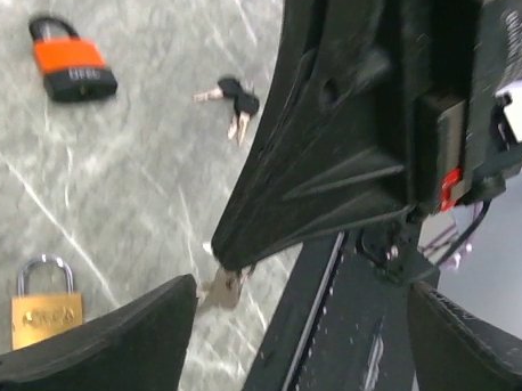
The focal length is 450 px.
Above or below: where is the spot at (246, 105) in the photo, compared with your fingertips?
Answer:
above
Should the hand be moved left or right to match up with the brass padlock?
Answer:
left
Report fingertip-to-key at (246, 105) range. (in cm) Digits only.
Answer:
30.4
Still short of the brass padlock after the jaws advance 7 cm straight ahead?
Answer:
no
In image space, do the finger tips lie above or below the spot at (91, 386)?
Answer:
above
